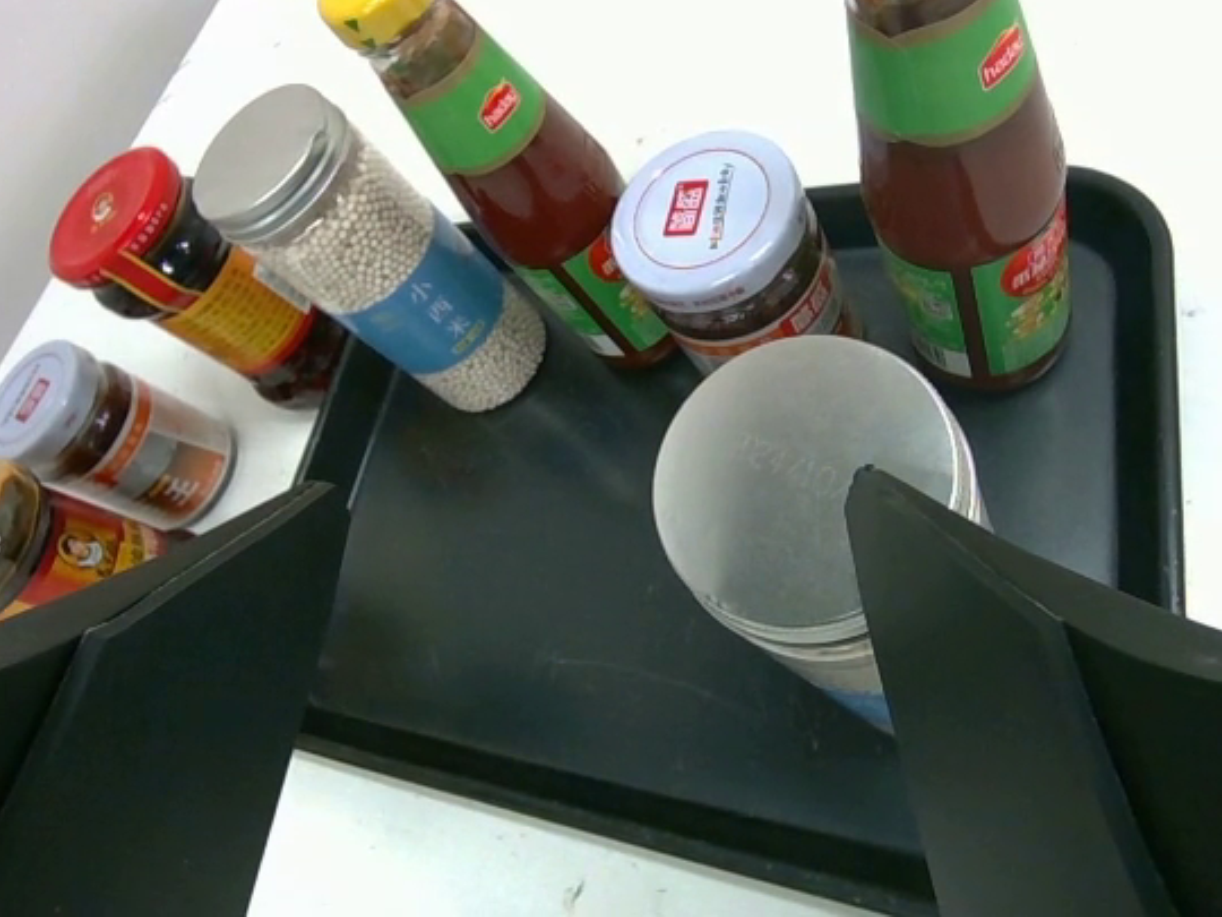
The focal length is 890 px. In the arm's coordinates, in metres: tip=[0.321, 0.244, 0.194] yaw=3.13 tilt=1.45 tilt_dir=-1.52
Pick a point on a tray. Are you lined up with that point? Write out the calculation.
Tray: pixel (521, 657)
Spot straight below the gripper: (846, 704)
Error right in the picture ≈ -0.119 m
Error up in the picture ≈ 0.029 m
Picture right, in the arm's axes = (cos(yaw), sin(yaw)) = (cos(3.13), sin(3.13)) = (-1.000, 0.012)
Picture up, in the arm's axes = (-sin(yaw), cos(yaw)) = (-0.012, -1.000)
Move = error right × picture right + error up × picture up = -0.119 × (-1.000, 0.012) + 0.029 × (-0.012, -1.000) = (0.119, -0.030) m
New position = tip + move = (0.321, 0.244) + (0.119, -0.030) = (0.440, 0.214) m
Length of the move = √(0.119² + (-0.030)²) = 0.123 m
Lined up (within 0.02 m)? 0.123 ≥ 0.02, so no
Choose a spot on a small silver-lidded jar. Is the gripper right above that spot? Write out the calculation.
Small silver-lidded jar: pixel (290, 182)
Spot straight below the gripper: (846, 704)
Error right in the picture ≈ -0.119 m
Error up in the picture ≈ 0.140 m
Picture right, in the arm's axes = (cos(yaw), sin(yaw)) = (cos(3.13), sin(3.13)) = (-1.000, 0.012)
Picture up, in the arm's axes = (-sin(yaw), cos(yaw)) = (-0.012, -1.000)
Move = error right × picture right + error up × picture up = -0.119 × (-1.000, 0.012) + 0.140 × (-0.012, -1.000) = (0.117, -0.141) m
New position = tip + move = (0.321, 0.244) + (0.117, -0.141) = (0.438, 0.103) m
Length of the move = √(0.117² + (-0.141)²) = 0.183 m
Lined up (within 0.02 m)? 0.183 ≥ 0.02, so no
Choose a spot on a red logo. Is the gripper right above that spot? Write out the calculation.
Red logo: pixel (1010, 46)
Spot straight below the gripper: (846, 704)
Error right in the picture ≈ 0.086 m
Error up in the picture ≈ 0.099 m
Picture right, in the arm's axes = (cos(yaw), sin(yaw)) = (cos(3.13), sin(3.13)) = (-1.000, 0.012)
Picture up, in the arm's axes = (-sin(yaw), cos(yaw)) = (-0.012, -1.000)
Move = error right × picture right + error up × picture up = 0.086 × (-1.000, 0.012) + 0.099 × (-0.012, -1.000) = (-0.087, -0.098) m
New position = tip + move = (0.321, 0.244) + (-0.087, -0.098) = (0.234, 0.146) m
Length of the move = √((-0.087)² + (-0.098)²) = 0.131 m
Lined up (within 0.02 m)? 0.131 ≥ 0.02, so no
